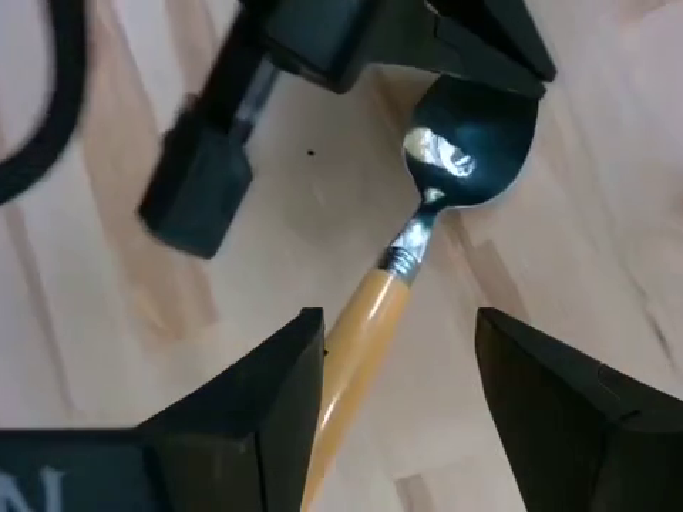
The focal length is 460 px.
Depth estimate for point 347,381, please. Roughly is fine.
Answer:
The depth is 12 cm.
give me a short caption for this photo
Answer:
spoon between black gripper fingers
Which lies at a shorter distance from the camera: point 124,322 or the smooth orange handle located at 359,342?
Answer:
Should be the smooth orange handle located at 359,342.
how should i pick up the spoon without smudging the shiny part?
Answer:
grip it by the handle and keep off the metal bowl.
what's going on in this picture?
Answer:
a metal spoon with a light orange-brown handle lies on a pale wooden surface, with black gripper parts around it.
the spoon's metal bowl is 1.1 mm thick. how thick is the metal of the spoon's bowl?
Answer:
the metal of the bowl is 1.1 mm thick.
